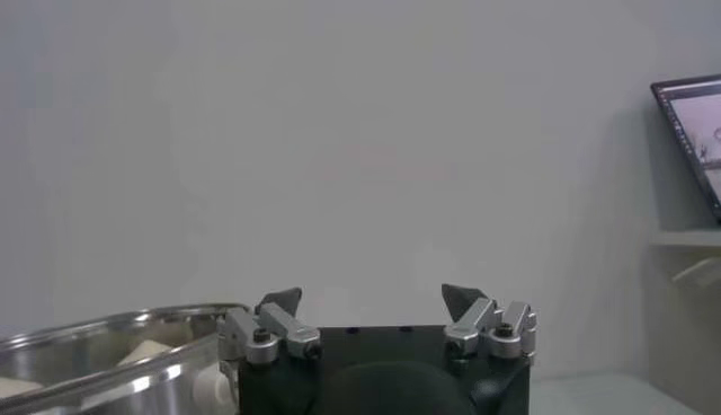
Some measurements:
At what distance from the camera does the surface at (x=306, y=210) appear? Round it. about 61 centimetres
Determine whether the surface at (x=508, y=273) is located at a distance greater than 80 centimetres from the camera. no
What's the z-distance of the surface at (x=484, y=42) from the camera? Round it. about 60 centimetres
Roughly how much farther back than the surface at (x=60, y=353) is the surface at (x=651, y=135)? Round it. about 17 centimetres
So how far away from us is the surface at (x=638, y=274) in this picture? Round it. about 58 centimetres
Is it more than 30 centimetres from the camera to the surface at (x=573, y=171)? yes
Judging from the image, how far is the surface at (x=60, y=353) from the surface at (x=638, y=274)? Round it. about 80 centimetres
